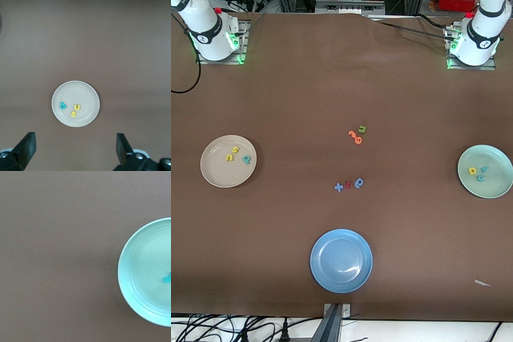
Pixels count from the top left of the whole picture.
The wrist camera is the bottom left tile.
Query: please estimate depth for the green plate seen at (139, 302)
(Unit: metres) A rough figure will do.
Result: Approx. 0.54 m
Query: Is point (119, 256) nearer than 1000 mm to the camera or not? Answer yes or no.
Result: Yes
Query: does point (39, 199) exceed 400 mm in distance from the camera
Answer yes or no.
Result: Yes
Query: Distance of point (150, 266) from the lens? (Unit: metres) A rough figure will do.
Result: Approx. 0.53 m
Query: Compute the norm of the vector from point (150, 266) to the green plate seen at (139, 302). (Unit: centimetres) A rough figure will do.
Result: Approx. 7 cm
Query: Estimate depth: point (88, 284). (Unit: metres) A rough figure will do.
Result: Approx. 0.57 m
